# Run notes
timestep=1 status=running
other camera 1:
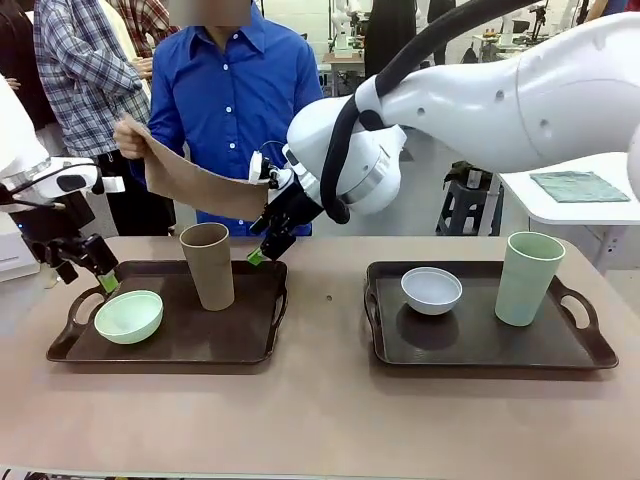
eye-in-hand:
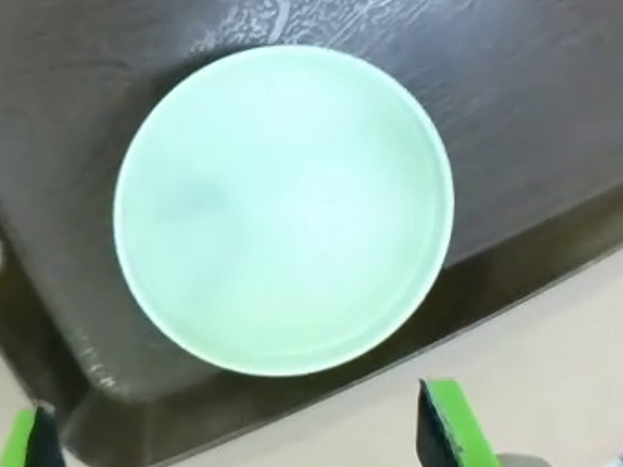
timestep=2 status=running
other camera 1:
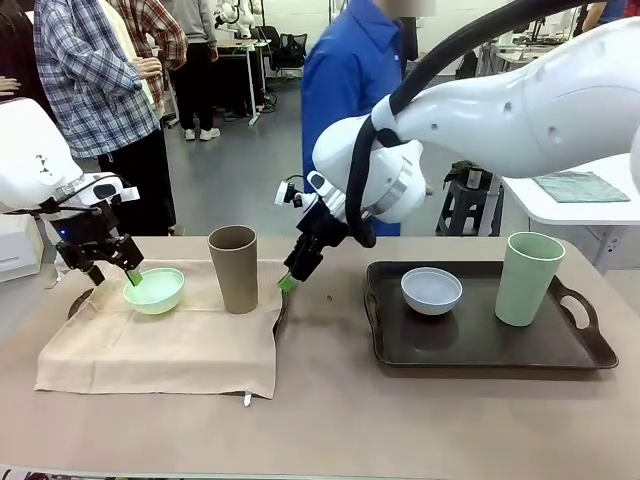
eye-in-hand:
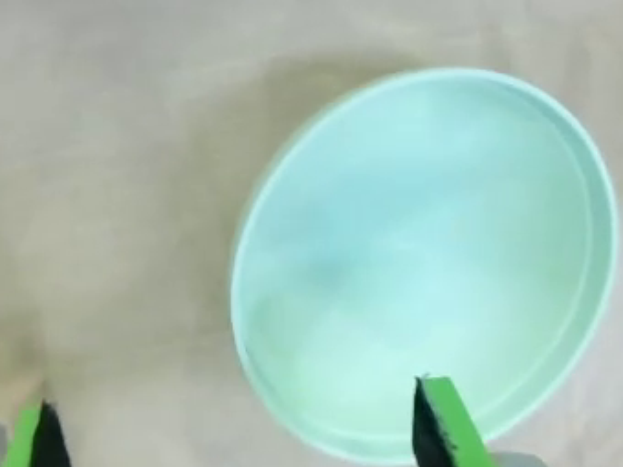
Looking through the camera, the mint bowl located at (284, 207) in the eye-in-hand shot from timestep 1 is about 263 mm away.
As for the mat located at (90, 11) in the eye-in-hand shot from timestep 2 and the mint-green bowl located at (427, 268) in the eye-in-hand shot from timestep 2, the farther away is the mint-green bowl.
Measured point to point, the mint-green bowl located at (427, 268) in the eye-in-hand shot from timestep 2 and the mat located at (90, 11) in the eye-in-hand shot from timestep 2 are 134 mm apart.
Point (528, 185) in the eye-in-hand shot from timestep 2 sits 200 mm from the camera.
